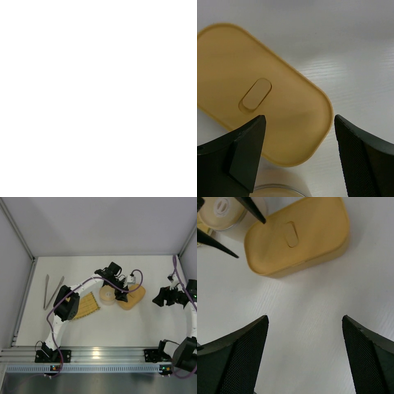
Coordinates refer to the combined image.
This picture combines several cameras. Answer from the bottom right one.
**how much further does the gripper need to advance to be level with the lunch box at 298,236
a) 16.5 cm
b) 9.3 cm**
a) 16.5 cm

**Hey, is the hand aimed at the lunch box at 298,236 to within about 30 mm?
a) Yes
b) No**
a) Yes

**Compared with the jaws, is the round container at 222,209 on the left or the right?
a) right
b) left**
b) left

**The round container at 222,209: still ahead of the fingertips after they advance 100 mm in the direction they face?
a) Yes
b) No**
a) Yes

